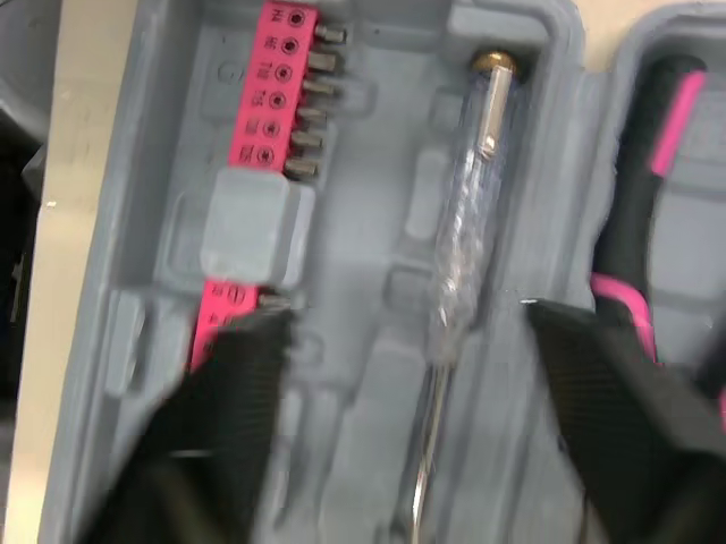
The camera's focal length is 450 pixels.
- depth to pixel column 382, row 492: 12.0 cm.
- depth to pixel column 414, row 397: 11.9 cm.
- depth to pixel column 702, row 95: 11.2 cm.
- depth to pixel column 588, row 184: 11.1 cm.
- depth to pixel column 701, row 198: 11.2 cm.
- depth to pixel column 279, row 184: 11.9 cm.
